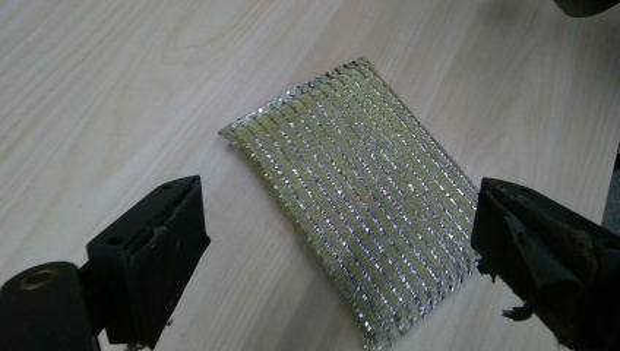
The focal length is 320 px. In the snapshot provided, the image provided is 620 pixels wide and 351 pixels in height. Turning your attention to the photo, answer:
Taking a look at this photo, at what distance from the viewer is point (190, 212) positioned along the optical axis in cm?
8.4

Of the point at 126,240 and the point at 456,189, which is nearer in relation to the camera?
the point at 126,240

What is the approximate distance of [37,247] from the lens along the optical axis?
0.15 meters

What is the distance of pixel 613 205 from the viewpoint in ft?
0.57

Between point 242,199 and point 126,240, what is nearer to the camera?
point 126,240

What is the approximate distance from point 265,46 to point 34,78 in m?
0.13

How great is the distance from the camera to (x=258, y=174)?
16.7cm

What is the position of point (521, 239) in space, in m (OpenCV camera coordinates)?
(0.050, 0.015, 0.074)

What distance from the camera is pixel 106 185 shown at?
0.16 metres

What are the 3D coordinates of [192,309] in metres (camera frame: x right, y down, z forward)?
(-0.054, 0.061, 0.144)

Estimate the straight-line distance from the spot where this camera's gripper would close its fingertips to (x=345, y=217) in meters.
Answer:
0.05

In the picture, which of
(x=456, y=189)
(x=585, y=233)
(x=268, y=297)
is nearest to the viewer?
(x=585, y=233)

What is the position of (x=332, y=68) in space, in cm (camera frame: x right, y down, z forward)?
(1.4, -6.5, 19.3)

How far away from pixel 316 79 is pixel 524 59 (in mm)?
137

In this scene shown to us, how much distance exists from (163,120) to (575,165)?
9.21 inches

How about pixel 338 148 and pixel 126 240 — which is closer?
pixel 126 240

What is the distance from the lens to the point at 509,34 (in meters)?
0.21

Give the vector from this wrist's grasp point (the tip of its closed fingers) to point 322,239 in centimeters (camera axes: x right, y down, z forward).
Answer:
(-0.4, 2.4, 4.3)

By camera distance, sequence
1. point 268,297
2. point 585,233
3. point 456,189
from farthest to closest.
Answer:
point 456,189
point 268,297
point 585,233

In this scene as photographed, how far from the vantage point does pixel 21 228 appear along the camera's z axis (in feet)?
0.50

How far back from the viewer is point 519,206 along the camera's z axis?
7.7 cm

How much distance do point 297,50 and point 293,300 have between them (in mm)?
143

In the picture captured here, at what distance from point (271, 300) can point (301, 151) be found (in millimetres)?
77

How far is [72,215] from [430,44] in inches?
8.89

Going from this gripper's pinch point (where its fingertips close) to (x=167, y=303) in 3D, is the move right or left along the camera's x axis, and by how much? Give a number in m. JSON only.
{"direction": "left", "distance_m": 0.042}

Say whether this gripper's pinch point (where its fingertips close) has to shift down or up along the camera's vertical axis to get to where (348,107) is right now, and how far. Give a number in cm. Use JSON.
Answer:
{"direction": "up", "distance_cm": 4.7}

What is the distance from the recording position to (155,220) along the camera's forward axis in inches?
2.85
